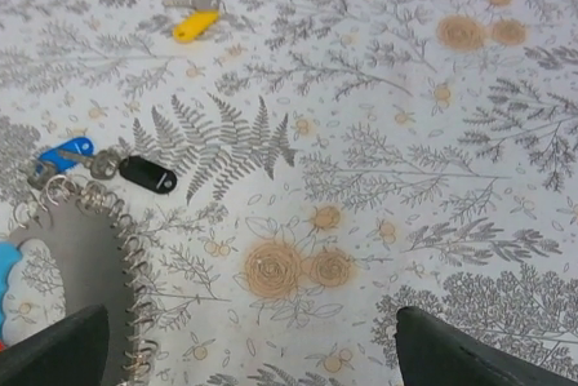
Relative to my fingers, the yellow key at (195, 25) is on my left.
The along-axis distance from the fingertips to the yellow key at (195, 25) works out to 350 millimeters.
